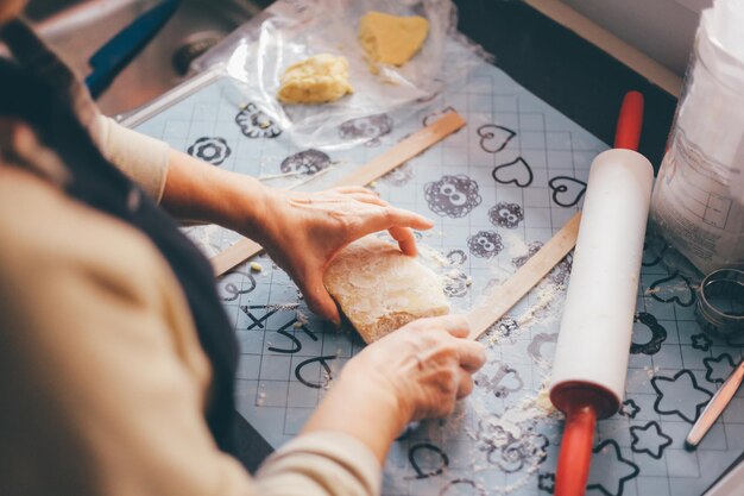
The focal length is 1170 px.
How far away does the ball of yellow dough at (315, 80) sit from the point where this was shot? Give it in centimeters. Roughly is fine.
121 cm
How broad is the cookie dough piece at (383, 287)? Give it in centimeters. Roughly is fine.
9 cm
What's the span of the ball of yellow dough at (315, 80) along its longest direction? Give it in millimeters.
73 mm
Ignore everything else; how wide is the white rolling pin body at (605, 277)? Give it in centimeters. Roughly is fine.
6 cm
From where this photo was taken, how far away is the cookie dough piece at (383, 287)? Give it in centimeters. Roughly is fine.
104 cm
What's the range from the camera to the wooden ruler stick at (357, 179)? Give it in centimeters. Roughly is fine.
115 cm
